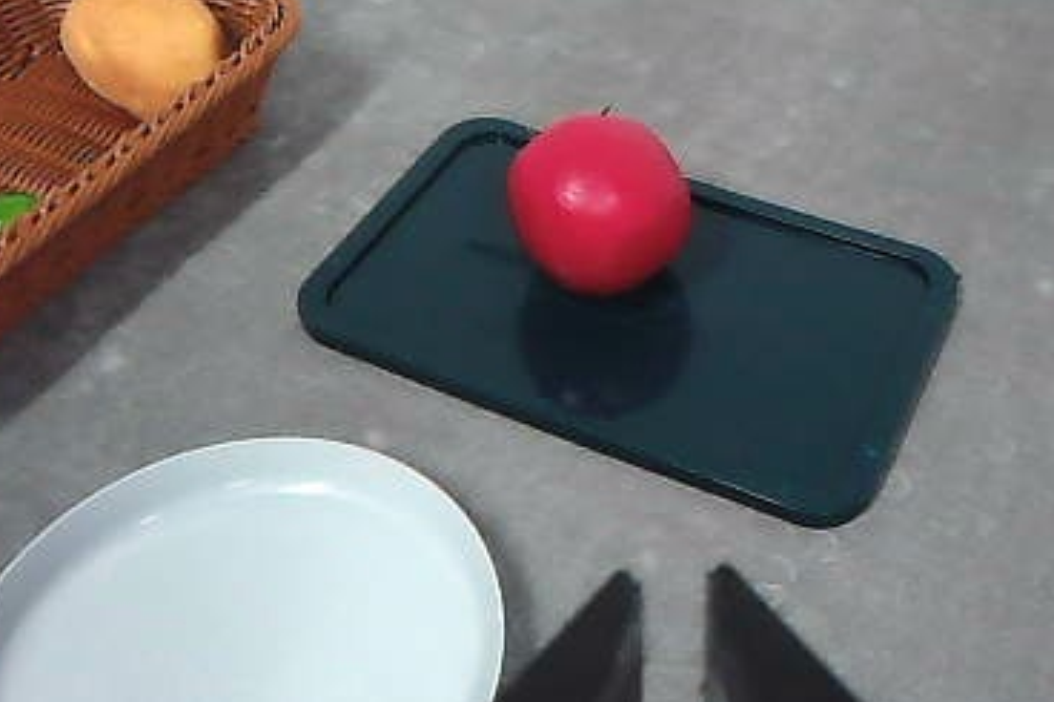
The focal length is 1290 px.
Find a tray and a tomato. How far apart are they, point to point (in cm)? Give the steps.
Tray: pixel (763, 371), depth: about 54.7 cm
Tomato: pixel (597, 190), depth: about 52.9 cm
Gap in the image plane: about 10.2 cm
Depth gap = 54.7 - 52.9 = 1.8 cm
Straight-line distance = sqrt(gap in the image plane^2 + depth gap^2) = sqrt(10.2^2 + 1.8^2) = 10.4 cm
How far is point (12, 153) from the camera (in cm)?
63.4
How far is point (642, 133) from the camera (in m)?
0.552
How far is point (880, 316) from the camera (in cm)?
56.9
